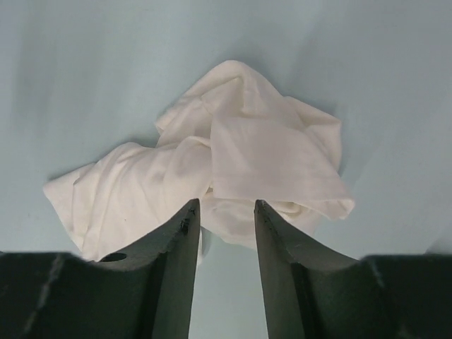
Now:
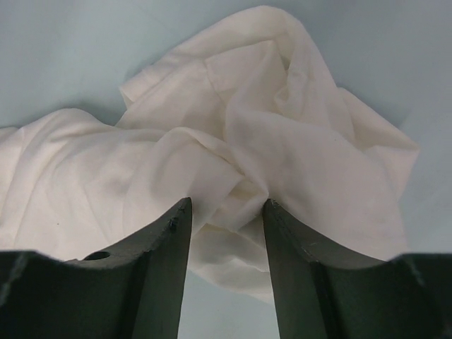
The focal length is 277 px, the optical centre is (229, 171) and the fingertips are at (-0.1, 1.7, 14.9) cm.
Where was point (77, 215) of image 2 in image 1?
[137, 206]
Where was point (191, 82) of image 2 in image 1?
[194, 110]
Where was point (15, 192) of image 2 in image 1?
[98, 202]
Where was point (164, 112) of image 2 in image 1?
[182, 131]
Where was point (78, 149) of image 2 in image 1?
[134, 162]
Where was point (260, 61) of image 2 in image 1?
[231, 91]
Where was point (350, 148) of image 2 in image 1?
[287, 129]
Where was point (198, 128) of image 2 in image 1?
[200, 135]
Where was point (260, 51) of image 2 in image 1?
[231, 85]
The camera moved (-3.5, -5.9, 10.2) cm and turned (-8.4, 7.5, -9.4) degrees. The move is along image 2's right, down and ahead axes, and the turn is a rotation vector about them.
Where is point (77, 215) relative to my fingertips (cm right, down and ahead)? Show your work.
Same point in image 1: (137, 206)
Lens distortion: small
Without the rotation = (137, 206) rotated by (8.4, -7.5, 9.4) degrees = (94, 147)
Disparity in y = 147 - 215 = -68 px
Pixels from centre = 147 - 171 = -24 px
Depth = (focal length * move down - pixels from centre * move ahead) / disparity = (277 * (-5.9) - (-24) * 10.2) / (-68) = (-1634.3 - (-244.8)) / (-68) = -1389.5 / (-68) = 20.4 cm
Right of the camera ≈ -11.4 cm
Down from the camera ≈ 3.2 cm
Offset = (right, down, depth) - fingertips = (-11.4, 3.2, 20.4) - (-0.1, 1.7, 14.9) = (-11.3, 1.5, 5.5) cm
Between the fingers? no
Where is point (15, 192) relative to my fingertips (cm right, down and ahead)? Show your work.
Same point in image 1: (98, 202)
Lens distortion: small
Without the rotation = (98, 202) rotated by (8.4, -7.5, 9.4) degrees = (50, 136)
Disparity in y = 136 - 192 = -56 px
Pixels from centre = 136 - 171 = -35 px
Depth = (focal length * move down - pixels from centre * move ahead) / disparity = (277 * (-5.9) - (-35) * 10.2) / (-56) = (-1634.3 - (-357)) / (-56) = -1277.3 / (-56) = 22.8 cm
Right of the camera ≈ -17.8 cm
Down from the camera ≈ 1.7 cm
Offset = (right, down, depth) - fingertips = (-17.8, 1.7, 22.8) - (-0.1, 1.7, 14.9) = (-17.7, 0.0, 7.9) cm
Between the fingers? no
